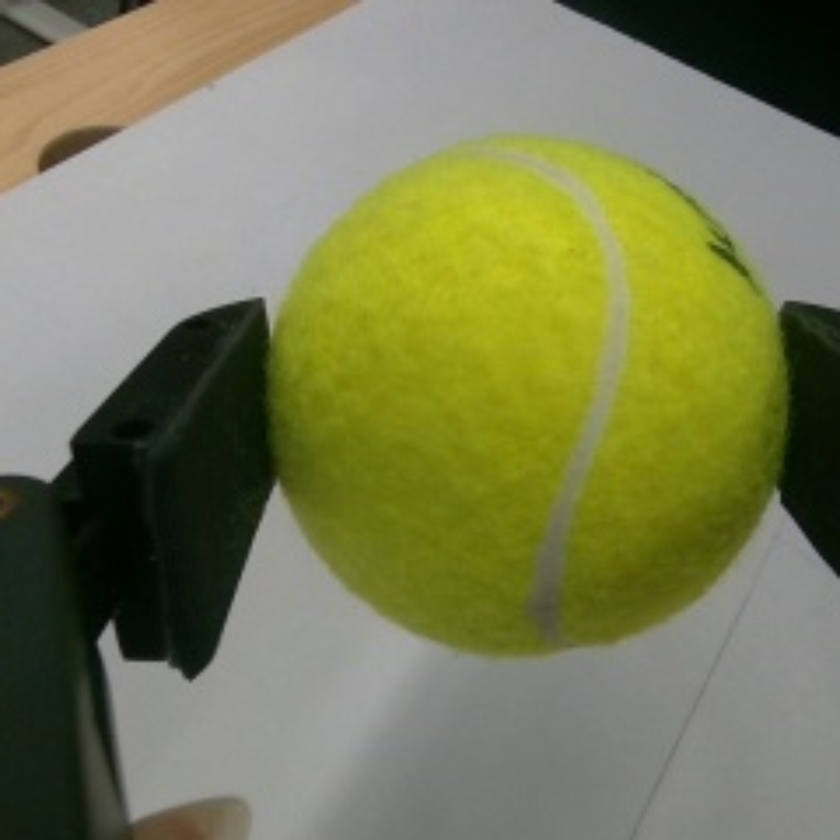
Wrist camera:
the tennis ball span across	5.5 cm
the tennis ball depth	6.6 cm
